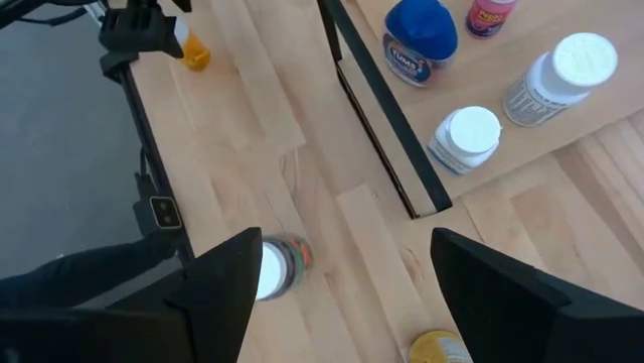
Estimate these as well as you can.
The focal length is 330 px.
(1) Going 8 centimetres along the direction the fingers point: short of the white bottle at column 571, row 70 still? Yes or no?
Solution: Yes.
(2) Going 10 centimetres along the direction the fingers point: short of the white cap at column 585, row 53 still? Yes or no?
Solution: Yes.
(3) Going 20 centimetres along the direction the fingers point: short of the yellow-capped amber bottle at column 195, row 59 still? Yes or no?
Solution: Yes.
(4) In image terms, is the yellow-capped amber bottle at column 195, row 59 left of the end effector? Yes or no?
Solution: Yes.
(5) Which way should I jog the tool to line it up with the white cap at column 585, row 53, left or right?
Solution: It's right for the white cap at column 585, row 53.
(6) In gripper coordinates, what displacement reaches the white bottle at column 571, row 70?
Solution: In the end effector's own frame, reaching the white bottle at column 571, row 70 takes a move of 0.180 metres to the right, 0.050 metres up and 0.165 metres forward.
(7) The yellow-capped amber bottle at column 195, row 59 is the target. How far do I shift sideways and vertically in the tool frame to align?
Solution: Go 0.179 metres to the left and 0.058 metres up.
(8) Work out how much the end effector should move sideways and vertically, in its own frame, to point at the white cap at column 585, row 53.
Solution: The sideways and vertical offset from the gripper's axis to the white cap at column 585, row 53 is 0.190 metres to the right and 0.062 metres up.
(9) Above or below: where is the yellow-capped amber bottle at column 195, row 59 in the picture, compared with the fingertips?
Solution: In the picture, the yellow-capped amber bottle at column 195, row 59 is above the fingertips.
